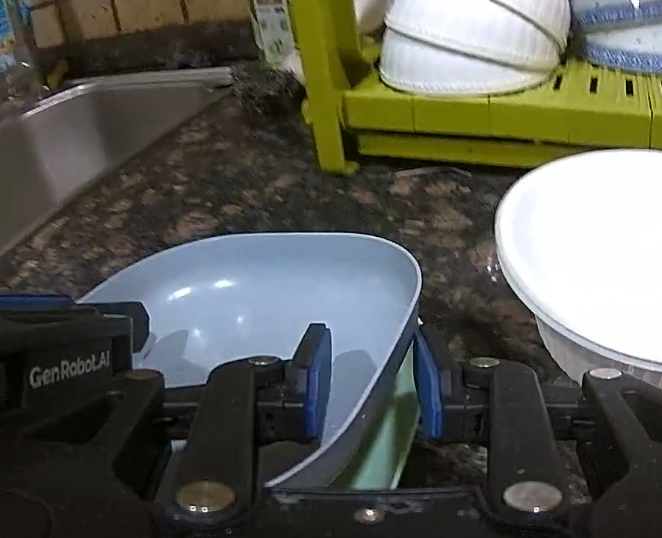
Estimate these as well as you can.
Estimate the real-world distance between the point at (147, 424) and the point at (234, 134). Measure in inches. A rough figure will do.
17

Determine the distance from the point at (188, 465) to the point at (470, 112). Measure in inches. A rough figure will do.
11

Estimate the distance between the camera and the point at (424, 65). Measure in inches. A rough figure will do.
12

Please report the distance between the lens and the point at (147, 424). Measure in inches. A rough figure will do.
3

I need to know which is nearer the camera, the point at (30, 184) or the point at (188, 465).
point at (188, 465)

what is distance of the point at (470, 112) to the camera
Measure in inches. A rough figure will do.
12

What's the range from the camera to the point at (234, 134)? Measure in inches. A rough figure will do.
19

